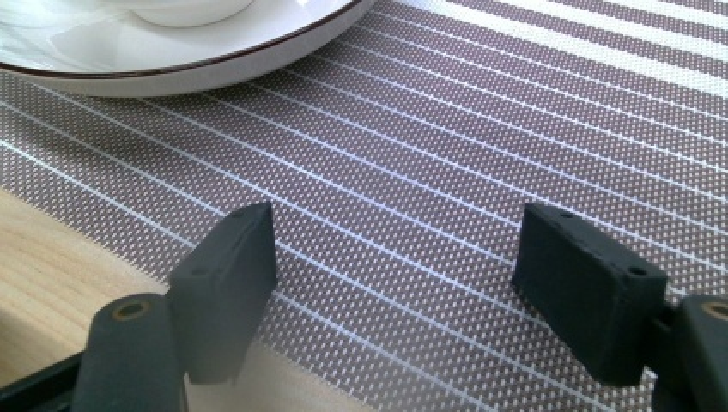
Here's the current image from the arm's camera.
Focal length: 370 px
Looking at point 452,66 and point 622,189, what sits nearer the lens is point 622,189.
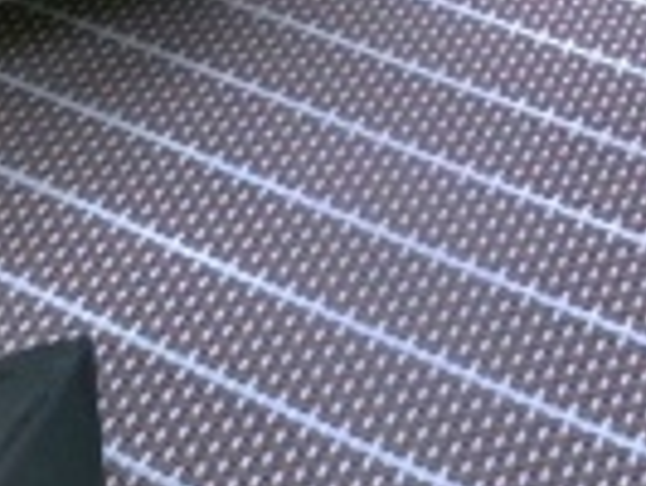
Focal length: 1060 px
Looking at point 31,41 and point 633,396, what sits nearer the lens is point 633,396.
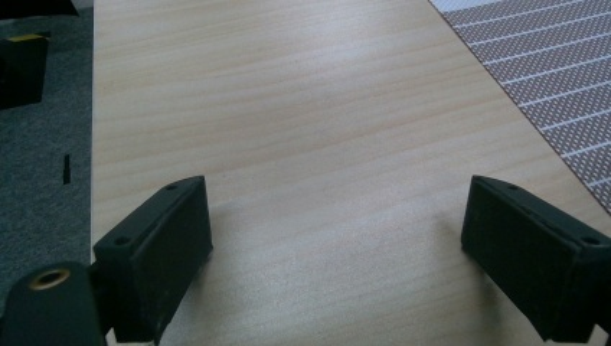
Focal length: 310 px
Looking at point 22,245 and point 539,240, what sits nearer the lens is point 539,240.
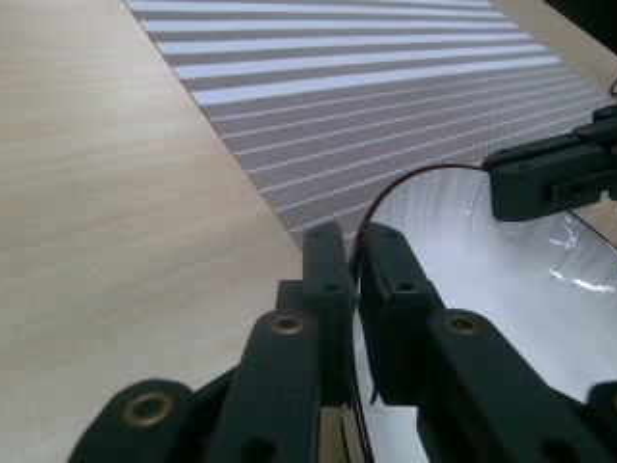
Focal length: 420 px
Looking at point 56,68 and point 8,294, what sits nearer the lens is point 8,294.
